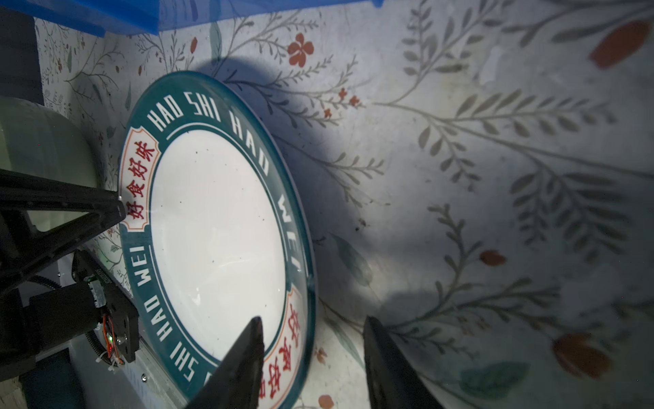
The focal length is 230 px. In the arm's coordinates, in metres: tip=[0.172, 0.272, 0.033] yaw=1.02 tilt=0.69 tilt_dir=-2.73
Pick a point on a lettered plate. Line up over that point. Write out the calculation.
Lettered plate: pixel (214, 232)
Where the gripper would land: (312, 330)
Offset right in the image ≈ -0.087 m
Offset up in the image ≈ 0.025 m
Image right, in the arm's axes = (cos(yaw), sin(yaw)) = (cos(1.02), sin(1.02)) = (0.523, 0.852)
Image up, in the arm's axes = (-sin(yaw), cos(yaw)) = (-0.852, 0.523)
Move = offset right · image right + offset up · image up = -0.087 · (0.523, 0.852) + 0.025 · (-0.852, 0.523) = (-0.067, -0.061) m
New position = tip + move = (0.172, 0.272) + (-0.067, -0.061) = (0.105, 0.211) m
Distance to move = √((-0.067)² + (-0.061)²) = 0.091 m
Lined up before moving (within 0.02 m)? 0.091 ≥ 0.02, so no
